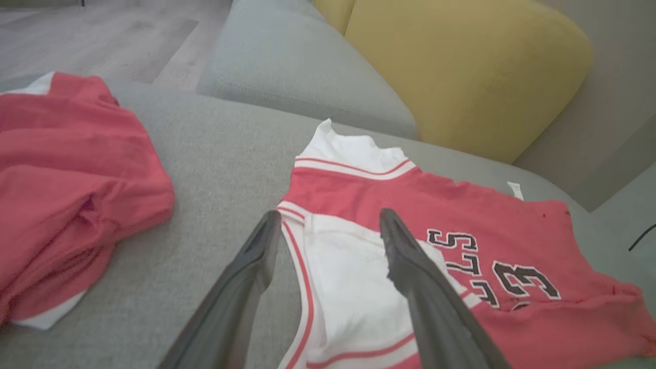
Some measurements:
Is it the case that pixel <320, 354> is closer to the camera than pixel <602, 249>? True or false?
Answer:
True.
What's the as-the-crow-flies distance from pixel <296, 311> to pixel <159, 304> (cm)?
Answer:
8.7
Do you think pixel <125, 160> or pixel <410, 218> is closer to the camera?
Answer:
pixel <125, 160>
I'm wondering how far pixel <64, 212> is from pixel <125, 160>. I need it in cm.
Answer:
7.0
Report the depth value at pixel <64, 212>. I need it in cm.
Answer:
12.5
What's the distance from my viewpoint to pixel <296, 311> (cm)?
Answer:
17.3
